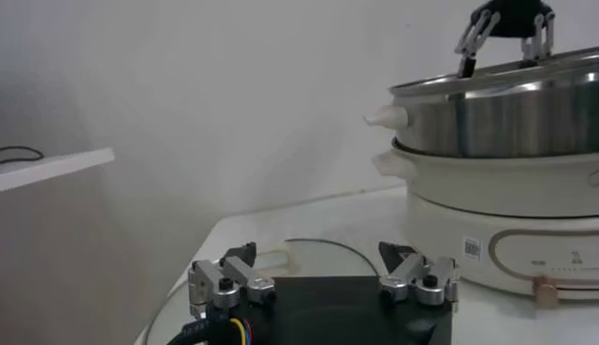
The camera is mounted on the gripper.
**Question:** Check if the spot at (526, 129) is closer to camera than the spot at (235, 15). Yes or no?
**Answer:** yes

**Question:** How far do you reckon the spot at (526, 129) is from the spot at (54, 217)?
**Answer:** ~91.8 cm

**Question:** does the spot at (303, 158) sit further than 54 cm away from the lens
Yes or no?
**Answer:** yes

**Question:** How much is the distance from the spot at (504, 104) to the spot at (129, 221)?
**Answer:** ~76.5 cm

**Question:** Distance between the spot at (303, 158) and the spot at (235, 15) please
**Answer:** ~32.0 cm

